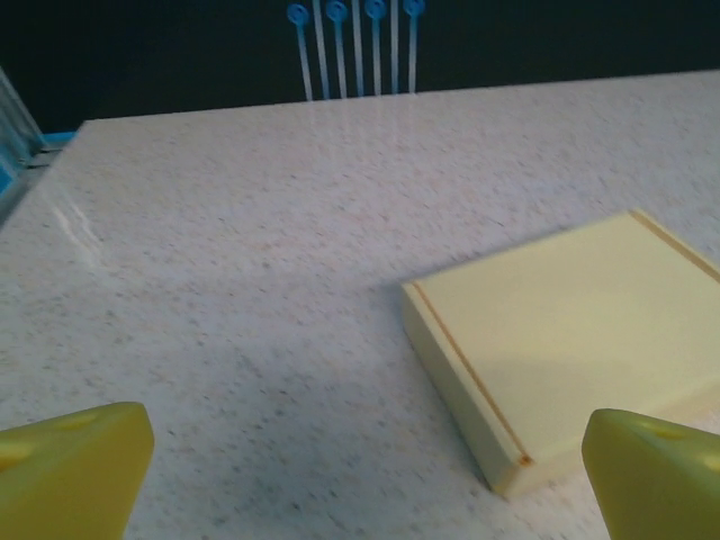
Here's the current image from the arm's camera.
Let me know the depth of the spot at (645, 123). In cm, please. Round it.
About 40 centimetres

Which one is deeper in the image, the spot at (455, 339) or the spot at (90, 43)?
The spot at (90, 43)

Check if the spot at (56, 374) is closer to camera than the spot at (277, 214). (Y/N)
Y

Order the spot at (116, 102) and the spot at (581, 277) by distance to the camera: which is closest?
The spot at (581, 277)

I'm wondering how far the spot at (645, 123) is from the spot at (277, 214). In cm, please. Round it.
About 35 centimetres

